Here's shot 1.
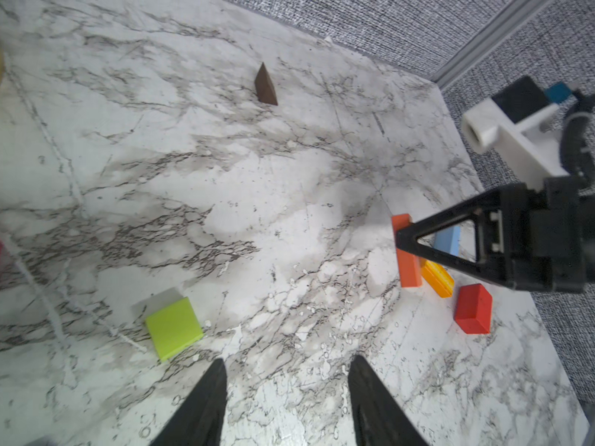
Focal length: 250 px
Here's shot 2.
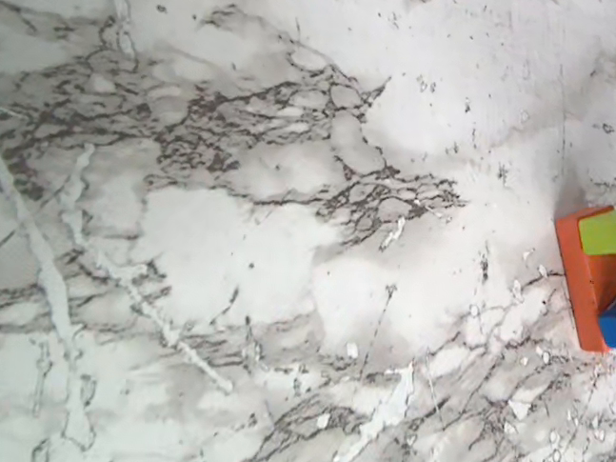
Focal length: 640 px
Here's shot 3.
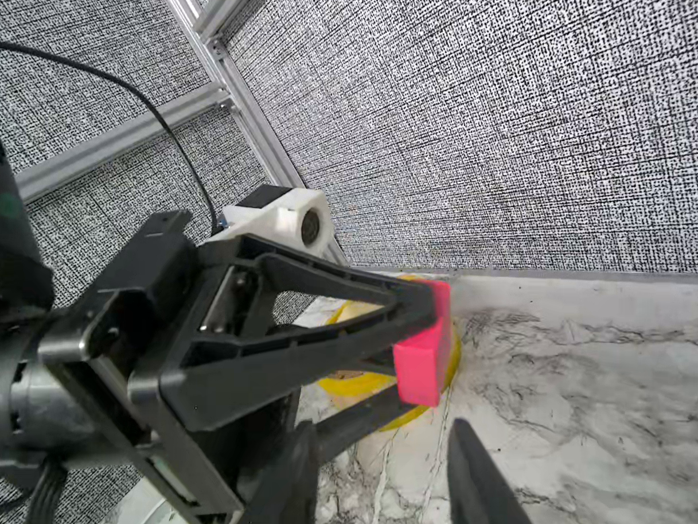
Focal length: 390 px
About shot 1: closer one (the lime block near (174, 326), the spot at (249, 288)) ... the lime block near (174, 326)
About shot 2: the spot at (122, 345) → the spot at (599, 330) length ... 19.8 centimetres
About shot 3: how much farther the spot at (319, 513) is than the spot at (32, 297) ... 21.2 centimetres
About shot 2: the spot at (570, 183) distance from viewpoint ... 29.3 centimetres
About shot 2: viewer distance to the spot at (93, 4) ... 20.0 centimetres
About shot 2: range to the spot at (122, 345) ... 19.8 centimetres
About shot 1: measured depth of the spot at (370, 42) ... 51.5 centimetres
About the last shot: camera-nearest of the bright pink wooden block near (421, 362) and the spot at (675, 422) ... the bright pink wooden block near (421, 362)
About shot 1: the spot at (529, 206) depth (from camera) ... 17.1 centimetres
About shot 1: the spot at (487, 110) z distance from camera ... 20.4 centimetres
